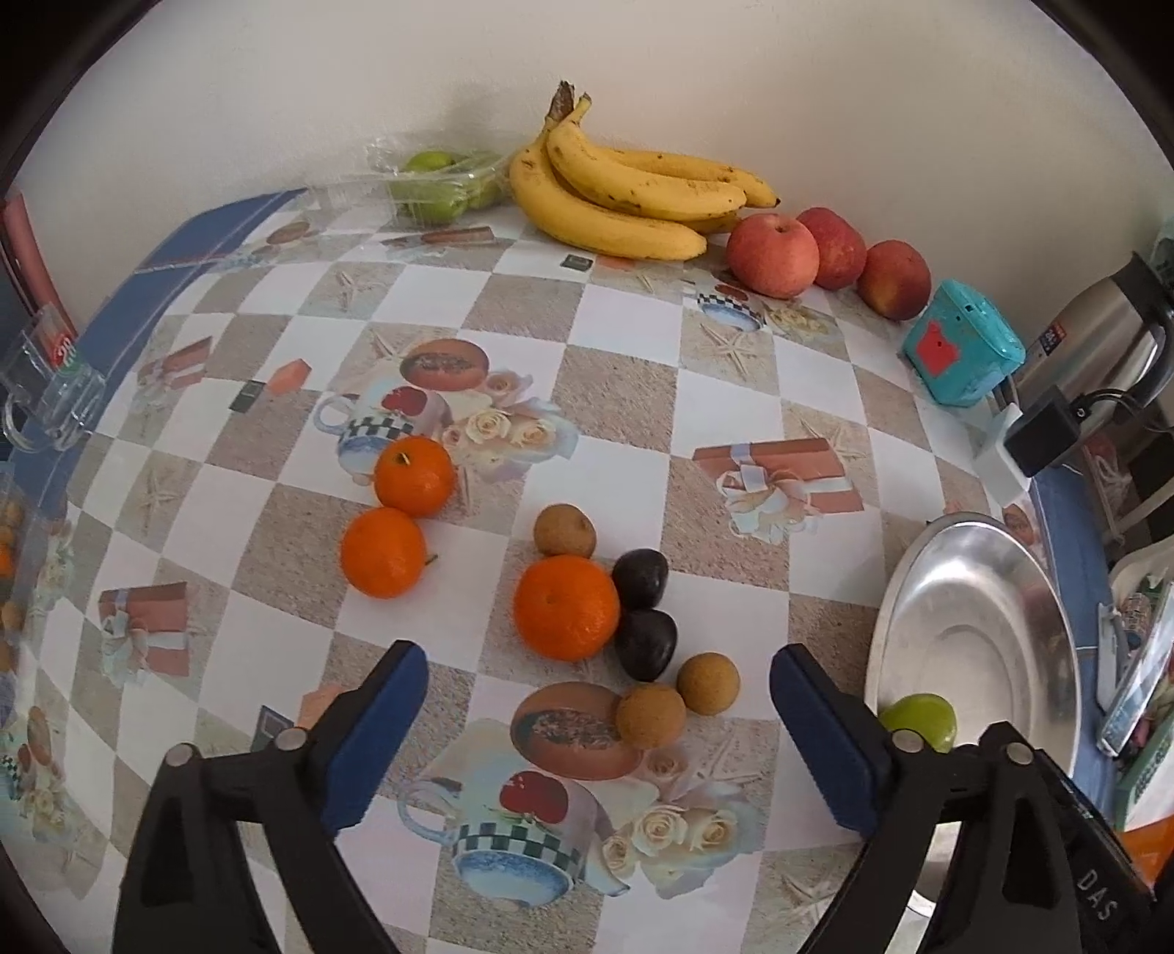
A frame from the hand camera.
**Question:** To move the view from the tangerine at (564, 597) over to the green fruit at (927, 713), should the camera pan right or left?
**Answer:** right

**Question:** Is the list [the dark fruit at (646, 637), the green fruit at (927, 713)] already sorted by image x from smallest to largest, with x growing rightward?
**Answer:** yes

